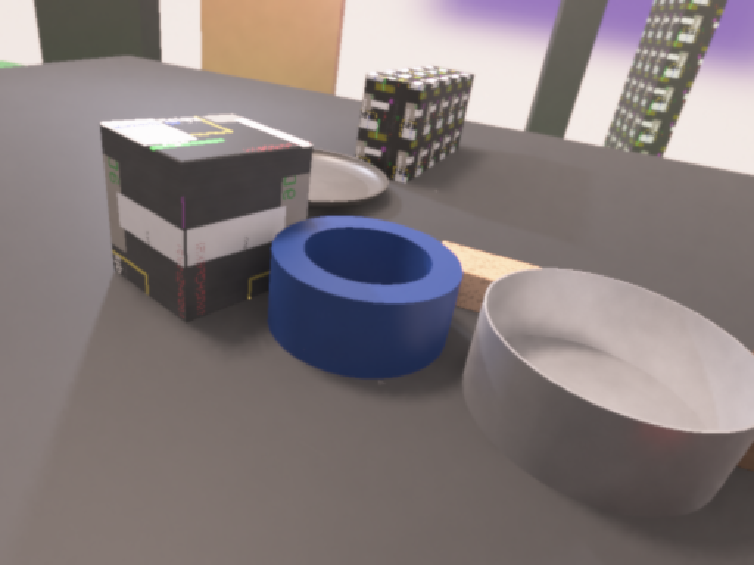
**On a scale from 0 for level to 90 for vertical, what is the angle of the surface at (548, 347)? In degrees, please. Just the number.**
0

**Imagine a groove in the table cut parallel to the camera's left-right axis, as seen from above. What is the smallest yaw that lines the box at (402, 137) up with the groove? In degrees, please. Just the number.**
67

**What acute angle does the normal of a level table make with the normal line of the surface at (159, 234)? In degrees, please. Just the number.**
90

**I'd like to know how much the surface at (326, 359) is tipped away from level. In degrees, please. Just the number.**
90

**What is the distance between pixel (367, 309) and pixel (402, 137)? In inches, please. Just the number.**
14

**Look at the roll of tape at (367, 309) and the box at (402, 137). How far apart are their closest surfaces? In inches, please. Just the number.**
10

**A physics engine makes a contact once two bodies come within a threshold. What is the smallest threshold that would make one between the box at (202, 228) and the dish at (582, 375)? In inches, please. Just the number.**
5

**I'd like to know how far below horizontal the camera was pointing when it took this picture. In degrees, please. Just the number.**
28

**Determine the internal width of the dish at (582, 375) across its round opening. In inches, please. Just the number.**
5

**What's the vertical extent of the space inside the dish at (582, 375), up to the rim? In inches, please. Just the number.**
2

